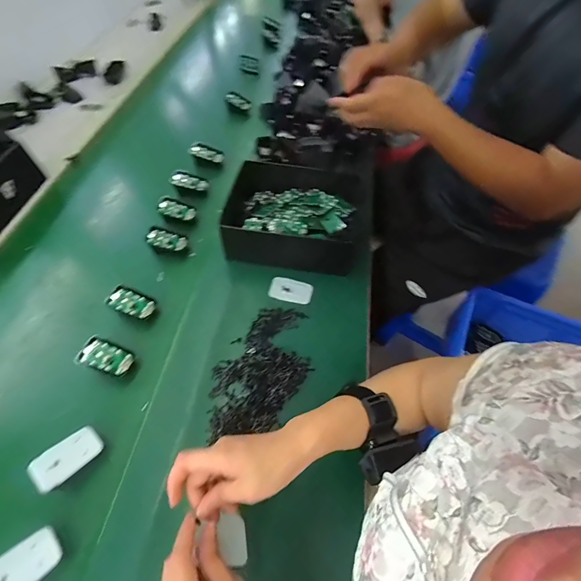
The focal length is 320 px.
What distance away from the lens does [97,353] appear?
1.510 ft

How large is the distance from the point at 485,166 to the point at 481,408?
46.6 centimetres

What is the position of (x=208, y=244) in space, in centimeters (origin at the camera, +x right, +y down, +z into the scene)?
(-15.6, -8.7, 61.2)

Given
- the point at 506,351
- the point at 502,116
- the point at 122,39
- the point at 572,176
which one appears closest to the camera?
the point at 506,351

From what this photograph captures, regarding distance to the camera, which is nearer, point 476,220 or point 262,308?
point 262,308

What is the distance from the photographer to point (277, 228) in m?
0.56

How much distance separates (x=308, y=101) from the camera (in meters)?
0.75

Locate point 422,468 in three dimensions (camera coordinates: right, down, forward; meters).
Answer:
(0.104, 0.141, 0.256)

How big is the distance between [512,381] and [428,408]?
139 mm

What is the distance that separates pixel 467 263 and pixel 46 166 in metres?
0.93

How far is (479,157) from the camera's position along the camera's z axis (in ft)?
1.72

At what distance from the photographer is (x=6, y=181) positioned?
618mm

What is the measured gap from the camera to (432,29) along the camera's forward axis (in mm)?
664

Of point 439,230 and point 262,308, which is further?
point 439,230

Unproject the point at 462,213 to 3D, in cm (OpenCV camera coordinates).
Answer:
(37.8, -16.8, 70.7)

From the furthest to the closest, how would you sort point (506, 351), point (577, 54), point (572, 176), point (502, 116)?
point (502, 116) > point (572, 176) > point (577, 54) > point (506, 351)

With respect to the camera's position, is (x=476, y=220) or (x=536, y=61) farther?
(x=476, y=220)

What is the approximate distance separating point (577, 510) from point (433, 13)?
81.9 centimetres

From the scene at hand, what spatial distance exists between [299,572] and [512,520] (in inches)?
11.29

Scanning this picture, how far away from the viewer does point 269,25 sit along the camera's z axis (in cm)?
111.9

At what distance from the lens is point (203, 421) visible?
0.44 m

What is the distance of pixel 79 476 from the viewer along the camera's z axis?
41.4cm

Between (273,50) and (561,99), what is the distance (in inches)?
35.54
